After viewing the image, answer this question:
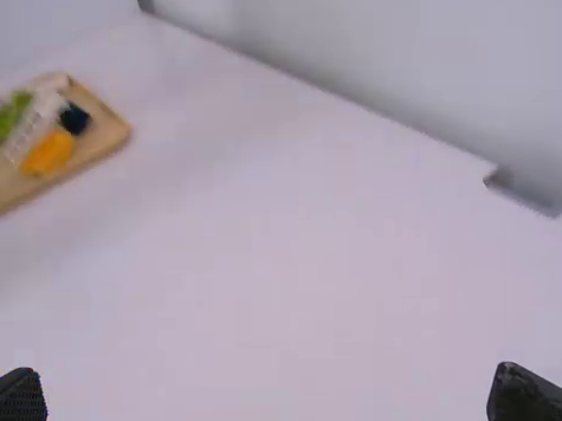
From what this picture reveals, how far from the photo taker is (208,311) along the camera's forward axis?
1.142 feet

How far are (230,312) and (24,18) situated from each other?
662mm

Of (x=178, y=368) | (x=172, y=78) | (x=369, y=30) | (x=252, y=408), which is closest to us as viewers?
(x=252, y=408)

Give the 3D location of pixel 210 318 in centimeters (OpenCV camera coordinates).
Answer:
(-5.3, 8.1, 34.3)

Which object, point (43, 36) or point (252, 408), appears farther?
point (43, 36)

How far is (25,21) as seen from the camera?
73.4 centimetres

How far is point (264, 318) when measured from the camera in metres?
0.337

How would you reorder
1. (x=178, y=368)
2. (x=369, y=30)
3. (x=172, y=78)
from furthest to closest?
(x=172, y=78) > (x=369, y=30) > (x=178, y=368)

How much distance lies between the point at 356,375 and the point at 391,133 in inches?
10.54

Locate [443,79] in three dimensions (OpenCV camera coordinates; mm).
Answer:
(155, -125, 453)

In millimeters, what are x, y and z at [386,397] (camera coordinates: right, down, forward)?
(64, 115, 283)

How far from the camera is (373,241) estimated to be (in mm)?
377

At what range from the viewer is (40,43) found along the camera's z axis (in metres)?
0.764

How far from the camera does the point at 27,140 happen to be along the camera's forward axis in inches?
20.57

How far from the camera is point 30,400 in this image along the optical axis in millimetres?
88

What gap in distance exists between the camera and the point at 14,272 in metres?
0.407

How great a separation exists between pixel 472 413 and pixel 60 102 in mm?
522

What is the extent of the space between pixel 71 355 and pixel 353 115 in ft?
1.188

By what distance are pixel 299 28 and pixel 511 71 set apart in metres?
0.271

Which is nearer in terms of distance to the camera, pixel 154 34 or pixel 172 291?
pixel 172 291

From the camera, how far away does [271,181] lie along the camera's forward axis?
0.449 meters

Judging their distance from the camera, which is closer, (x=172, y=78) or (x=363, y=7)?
(x=363, y=7)

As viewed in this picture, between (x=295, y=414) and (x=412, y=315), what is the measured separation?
0.106 m
